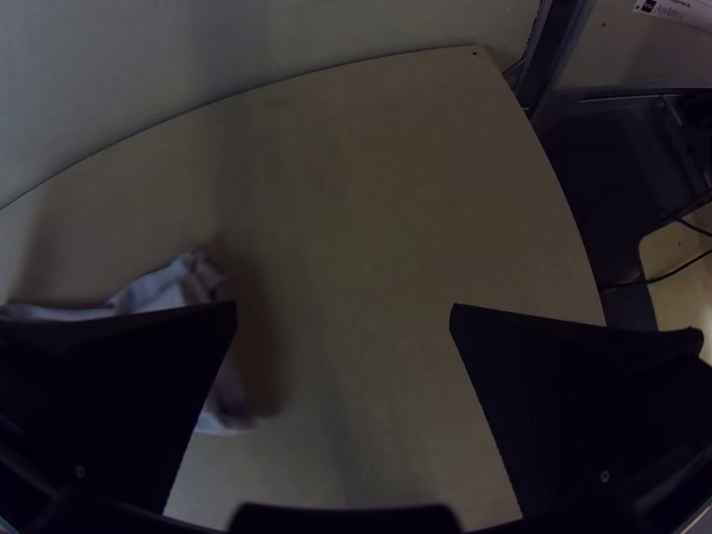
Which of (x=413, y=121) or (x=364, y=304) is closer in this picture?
(x=364, y=304)

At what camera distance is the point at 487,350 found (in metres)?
0.090

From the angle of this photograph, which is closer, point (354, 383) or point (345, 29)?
point (354, 383)

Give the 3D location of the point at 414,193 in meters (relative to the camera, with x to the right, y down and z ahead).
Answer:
(0.065, -0.080, 0.365)

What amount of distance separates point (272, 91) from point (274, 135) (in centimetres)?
8.0

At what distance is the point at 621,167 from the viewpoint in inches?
48.73

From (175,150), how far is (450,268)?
15.40 inches

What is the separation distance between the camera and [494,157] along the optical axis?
1.201 feet

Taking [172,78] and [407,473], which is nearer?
[407,473]

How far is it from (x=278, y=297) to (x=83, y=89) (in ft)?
1.385

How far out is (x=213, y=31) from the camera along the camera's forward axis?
0.320 meters

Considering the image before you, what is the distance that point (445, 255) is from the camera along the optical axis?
0.348m

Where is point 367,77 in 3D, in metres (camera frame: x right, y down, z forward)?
(0.017, -0.253, 0.406)

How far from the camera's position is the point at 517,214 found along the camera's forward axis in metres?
0.350

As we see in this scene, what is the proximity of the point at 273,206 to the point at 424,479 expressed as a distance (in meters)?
0.345

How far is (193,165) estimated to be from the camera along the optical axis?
400 millimetres

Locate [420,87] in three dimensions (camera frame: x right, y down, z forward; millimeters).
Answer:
(87, -233, 396)

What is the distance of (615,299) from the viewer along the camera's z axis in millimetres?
471

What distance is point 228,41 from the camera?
342 millimetres

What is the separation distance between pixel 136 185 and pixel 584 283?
1.949 feet

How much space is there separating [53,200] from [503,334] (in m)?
0.676
